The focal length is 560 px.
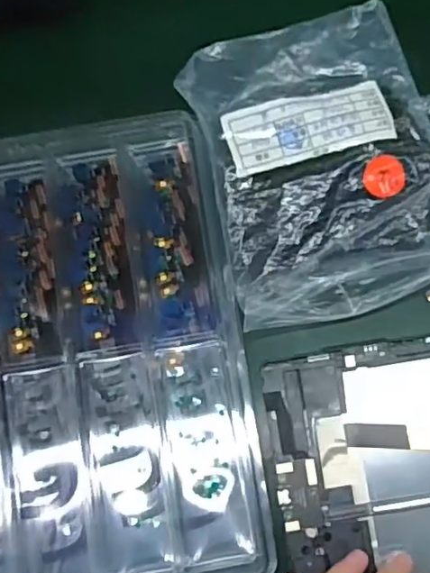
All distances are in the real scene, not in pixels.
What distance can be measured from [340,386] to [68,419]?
152 mm

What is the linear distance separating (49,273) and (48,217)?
0.109 feet

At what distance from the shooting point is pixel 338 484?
272 mm

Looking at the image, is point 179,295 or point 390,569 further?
point 179,295

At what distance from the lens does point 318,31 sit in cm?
37.6

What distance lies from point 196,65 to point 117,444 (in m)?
0.226

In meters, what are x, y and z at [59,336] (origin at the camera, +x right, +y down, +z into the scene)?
(-0.084, 0.032, 0.336)

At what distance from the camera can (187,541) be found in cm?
28.3

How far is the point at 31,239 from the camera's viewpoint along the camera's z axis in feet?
1.196

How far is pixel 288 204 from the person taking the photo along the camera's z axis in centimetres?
34.1

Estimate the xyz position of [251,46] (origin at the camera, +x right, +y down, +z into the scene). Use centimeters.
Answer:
(2.6, -13.8, 37.4)

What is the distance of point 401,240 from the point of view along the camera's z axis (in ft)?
1.044

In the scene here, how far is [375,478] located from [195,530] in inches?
3.99

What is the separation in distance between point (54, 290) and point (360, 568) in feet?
0.756

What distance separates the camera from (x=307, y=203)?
0.341m

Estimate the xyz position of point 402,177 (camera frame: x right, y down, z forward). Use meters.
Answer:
(0.113, -0.063, 0.338)

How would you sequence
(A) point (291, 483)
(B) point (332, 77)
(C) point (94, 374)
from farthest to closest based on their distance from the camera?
(B) point (332, 77), (C) point (94, 374), (A) point (291, 483)

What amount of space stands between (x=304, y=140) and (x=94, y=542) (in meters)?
0.255

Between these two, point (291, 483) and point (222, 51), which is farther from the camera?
point (222, 51)

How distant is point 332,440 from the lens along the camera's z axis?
28.0cm

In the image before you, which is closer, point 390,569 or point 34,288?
point 390,569

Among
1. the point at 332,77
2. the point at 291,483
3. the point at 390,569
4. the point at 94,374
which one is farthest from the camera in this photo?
the point at 332,77

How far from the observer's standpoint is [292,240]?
1.112ft
